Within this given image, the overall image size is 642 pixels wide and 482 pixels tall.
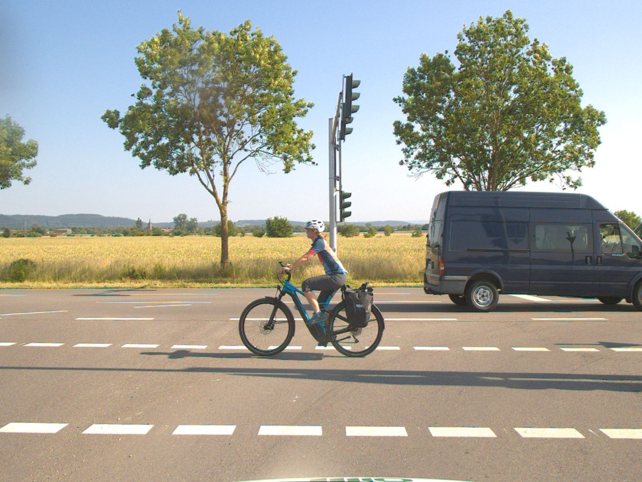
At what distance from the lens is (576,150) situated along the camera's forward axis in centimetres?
3336

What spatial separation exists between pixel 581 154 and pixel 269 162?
1553 cm

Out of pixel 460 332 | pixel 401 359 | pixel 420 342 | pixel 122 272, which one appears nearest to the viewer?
pixel 401 359

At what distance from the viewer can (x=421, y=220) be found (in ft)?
46.7

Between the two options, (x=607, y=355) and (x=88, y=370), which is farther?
(x=607, y=355)

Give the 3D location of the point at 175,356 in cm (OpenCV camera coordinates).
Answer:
(-190, 144, 849)

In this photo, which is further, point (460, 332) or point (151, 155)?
point (151, 155)

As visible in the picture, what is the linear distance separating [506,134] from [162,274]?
19.5 meters

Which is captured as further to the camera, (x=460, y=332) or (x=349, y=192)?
(x=349, y=192)

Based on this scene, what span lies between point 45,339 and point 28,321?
2727 mm

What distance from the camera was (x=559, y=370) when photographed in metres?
7.49

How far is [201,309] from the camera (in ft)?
48.5

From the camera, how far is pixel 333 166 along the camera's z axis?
81.9 feet

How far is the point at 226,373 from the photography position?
7.40 meters

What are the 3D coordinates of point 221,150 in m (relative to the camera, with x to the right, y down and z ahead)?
(-5.07, -4.41, 33.02)

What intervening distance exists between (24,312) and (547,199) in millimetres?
11692

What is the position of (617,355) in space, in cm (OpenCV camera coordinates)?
(392, 144, 854)

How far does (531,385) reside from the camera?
6780 millimetres

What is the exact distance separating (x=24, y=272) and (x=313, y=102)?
16.6 m

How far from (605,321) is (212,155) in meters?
27.8

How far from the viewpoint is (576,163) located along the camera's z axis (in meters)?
32.5

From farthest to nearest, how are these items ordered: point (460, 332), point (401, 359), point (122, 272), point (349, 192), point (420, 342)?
point (122, 272) > point (349, 192) > point (460, 332) > point (420, 342) > point (401, 359)

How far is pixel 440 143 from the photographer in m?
34.3
